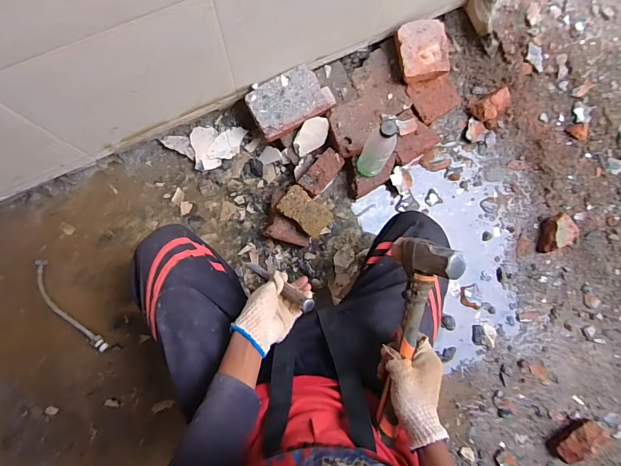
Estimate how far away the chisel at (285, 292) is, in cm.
63.2
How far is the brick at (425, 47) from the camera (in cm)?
84.6
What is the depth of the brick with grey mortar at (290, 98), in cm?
81.9
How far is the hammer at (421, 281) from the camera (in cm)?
50.3
